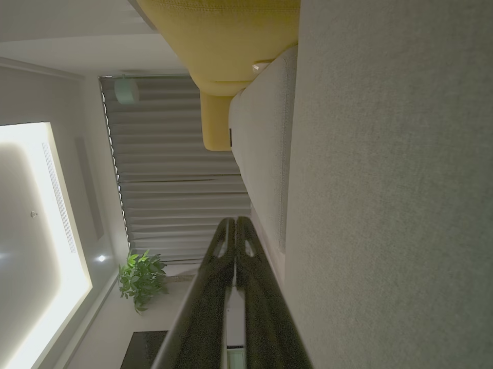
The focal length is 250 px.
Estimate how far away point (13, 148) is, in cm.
229.7
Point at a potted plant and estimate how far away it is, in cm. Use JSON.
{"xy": [142, 283], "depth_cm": 353.8}
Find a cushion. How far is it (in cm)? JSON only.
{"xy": [270, 150], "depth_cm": 69.1}
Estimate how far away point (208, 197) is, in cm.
419.8
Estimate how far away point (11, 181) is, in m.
2.262
